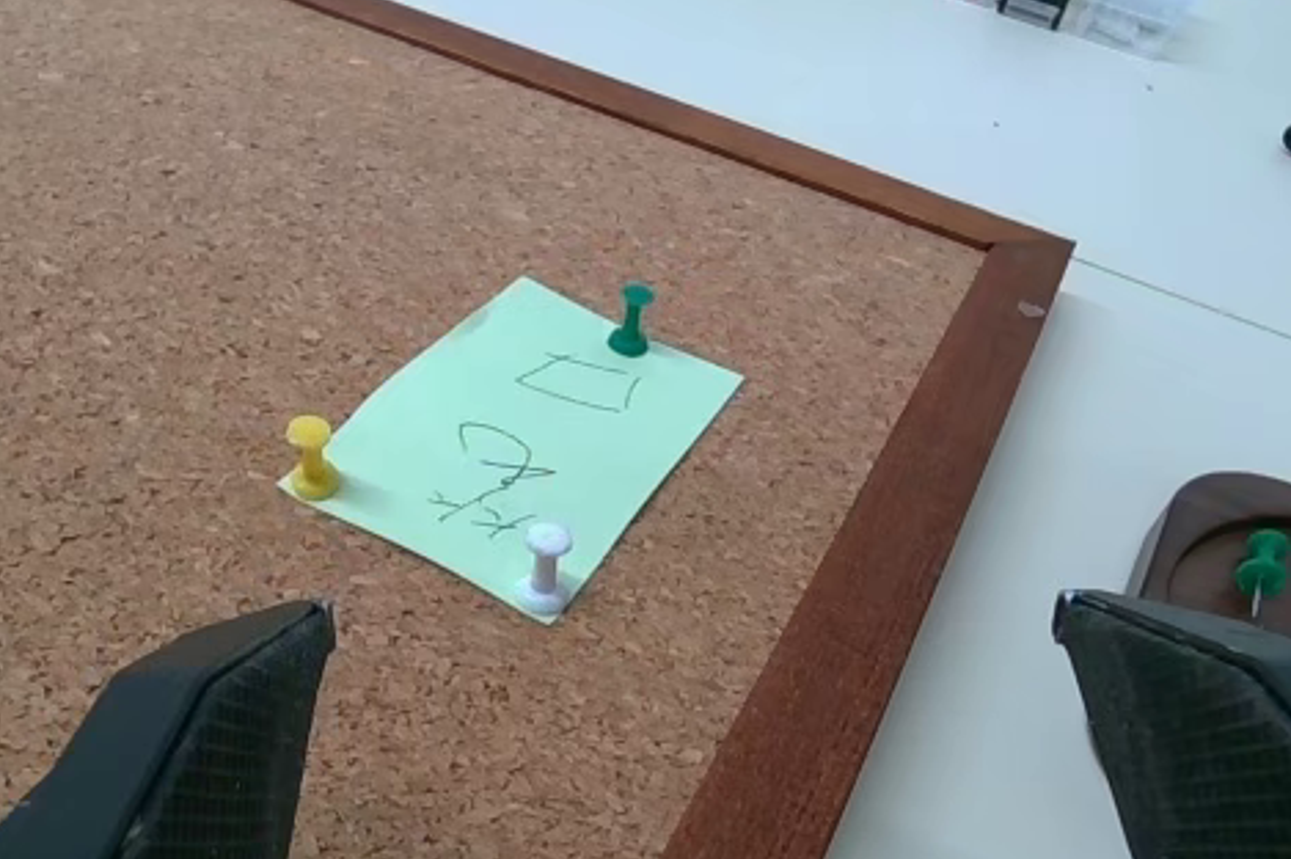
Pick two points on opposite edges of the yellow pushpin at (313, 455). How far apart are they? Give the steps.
True size ≈ 1.4 cm
Opposite edges: (311, 416), (316, 498)
Size in pixels = √((316 - 311)² + (498 - 416)²) = 82 px
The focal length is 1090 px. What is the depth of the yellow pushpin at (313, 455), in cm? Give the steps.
Distance = focal length × true size / size in pixels = 1090 × 1.4 / 82 = 18.6 cm
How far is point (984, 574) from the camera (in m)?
0.197
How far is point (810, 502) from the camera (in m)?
0.189
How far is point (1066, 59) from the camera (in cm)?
41.2
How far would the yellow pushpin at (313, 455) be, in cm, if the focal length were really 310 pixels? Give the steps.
Distance = focal length × true size / size in pixels = 310 × 1.4 / 82 = 5.3 cm
